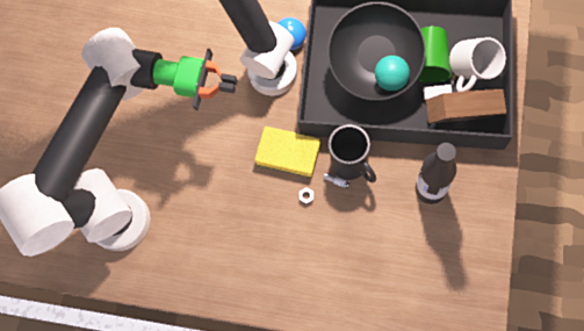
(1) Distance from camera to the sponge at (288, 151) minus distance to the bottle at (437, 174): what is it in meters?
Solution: 0.18 m
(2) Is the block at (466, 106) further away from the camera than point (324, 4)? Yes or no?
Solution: no
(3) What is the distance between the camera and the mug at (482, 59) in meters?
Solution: 1.30 m
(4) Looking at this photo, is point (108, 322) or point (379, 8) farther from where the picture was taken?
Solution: point (379, 8)
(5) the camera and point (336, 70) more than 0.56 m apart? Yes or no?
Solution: yes
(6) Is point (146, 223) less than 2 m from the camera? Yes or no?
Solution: yes
